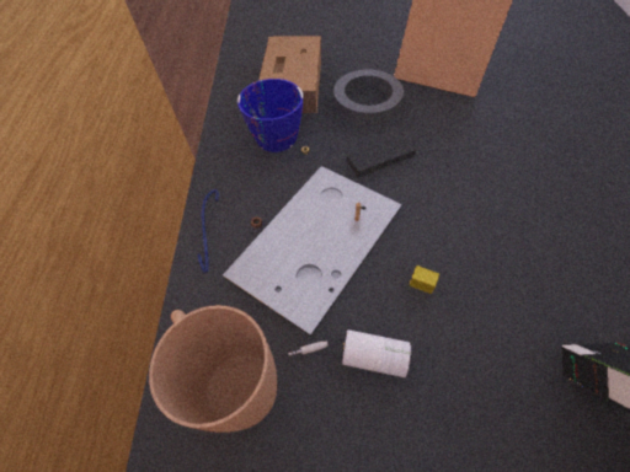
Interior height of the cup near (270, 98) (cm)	6 centimeters
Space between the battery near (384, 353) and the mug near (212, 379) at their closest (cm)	6 centimeters
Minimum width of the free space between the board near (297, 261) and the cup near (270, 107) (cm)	6 centimeters
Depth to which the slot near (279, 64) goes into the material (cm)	1 centimeter
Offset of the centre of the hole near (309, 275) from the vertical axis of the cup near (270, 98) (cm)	24 centimeters
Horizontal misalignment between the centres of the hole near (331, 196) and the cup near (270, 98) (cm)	15 centimeters
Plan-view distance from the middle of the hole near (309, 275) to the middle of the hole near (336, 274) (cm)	3 centimeters
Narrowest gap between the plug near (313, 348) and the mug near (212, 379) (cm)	2 centimeters
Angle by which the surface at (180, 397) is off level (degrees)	87 degrees
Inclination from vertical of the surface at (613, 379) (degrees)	0 degrees
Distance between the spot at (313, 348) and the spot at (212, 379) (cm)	10 centimeters
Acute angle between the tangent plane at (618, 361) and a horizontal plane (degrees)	57 degrees
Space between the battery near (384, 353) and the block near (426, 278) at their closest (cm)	7 centimeters
